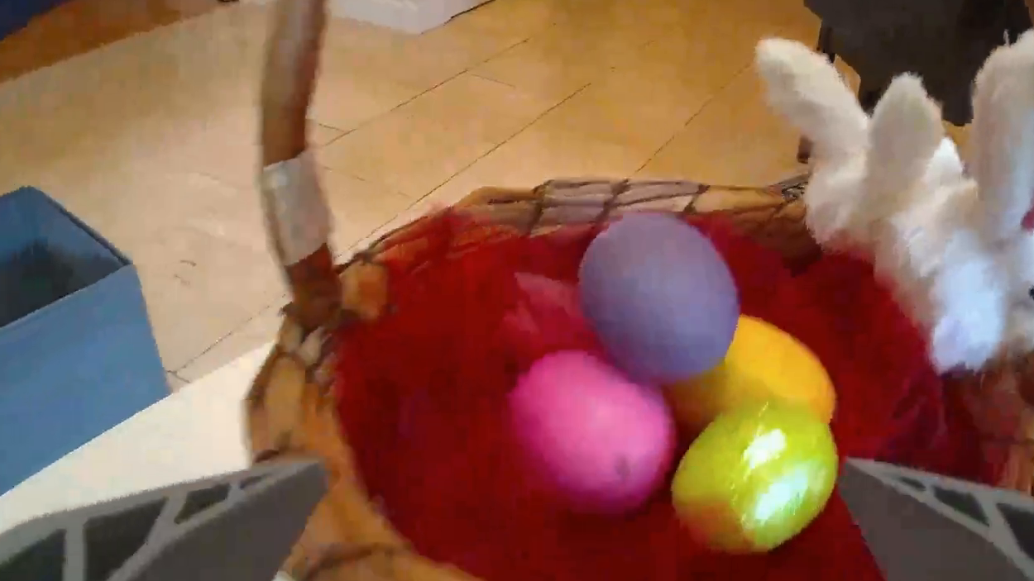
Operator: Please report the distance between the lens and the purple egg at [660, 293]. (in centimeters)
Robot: Roughly 20.2 centimeters from the viewpoint.
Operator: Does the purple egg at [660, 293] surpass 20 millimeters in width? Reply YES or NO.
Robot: YES
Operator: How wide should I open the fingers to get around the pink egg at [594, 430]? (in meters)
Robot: Somewhere near 0.044 meters.
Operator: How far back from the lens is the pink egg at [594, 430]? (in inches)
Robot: The camera is 7.6 inches from the pink egg at [594, 430].
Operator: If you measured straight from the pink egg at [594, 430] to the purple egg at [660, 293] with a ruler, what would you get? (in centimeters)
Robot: Looks like 3.8 centimeters.
